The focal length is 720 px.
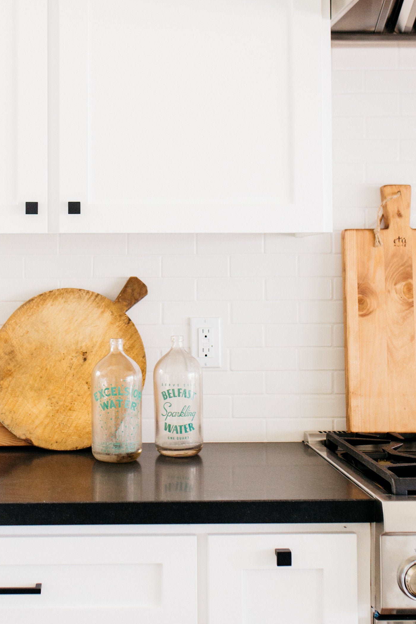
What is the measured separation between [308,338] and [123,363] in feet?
1.76

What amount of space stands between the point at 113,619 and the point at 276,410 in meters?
0.77

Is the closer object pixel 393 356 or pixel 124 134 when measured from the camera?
pixel 124 134

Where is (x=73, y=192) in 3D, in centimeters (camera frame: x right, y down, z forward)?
(-29, -26, 151)

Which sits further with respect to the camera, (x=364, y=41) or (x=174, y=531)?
(x=364, y=41)

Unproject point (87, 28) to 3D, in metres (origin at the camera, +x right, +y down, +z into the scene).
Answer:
(-0.26, -0.61, 1.49)

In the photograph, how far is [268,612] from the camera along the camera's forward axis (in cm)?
137

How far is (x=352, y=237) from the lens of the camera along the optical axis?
74.6 inches

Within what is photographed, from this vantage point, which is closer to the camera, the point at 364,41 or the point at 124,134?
the point at 124,134

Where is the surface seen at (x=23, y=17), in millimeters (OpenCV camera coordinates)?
(-395, -630, 1474)

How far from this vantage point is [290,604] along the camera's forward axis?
54.0 inches

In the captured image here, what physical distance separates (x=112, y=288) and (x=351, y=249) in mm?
632

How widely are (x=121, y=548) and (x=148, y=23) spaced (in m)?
1.07

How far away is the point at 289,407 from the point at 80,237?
0.71 m

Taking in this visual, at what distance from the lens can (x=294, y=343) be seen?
1.95 m

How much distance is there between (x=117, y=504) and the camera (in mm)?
1332

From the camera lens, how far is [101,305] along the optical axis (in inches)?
72.6

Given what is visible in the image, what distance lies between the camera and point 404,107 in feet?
6.34

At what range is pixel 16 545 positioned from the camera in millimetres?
1323

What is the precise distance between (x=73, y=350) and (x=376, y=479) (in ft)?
2.57

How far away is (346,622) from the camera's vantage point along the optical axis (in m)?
1.37
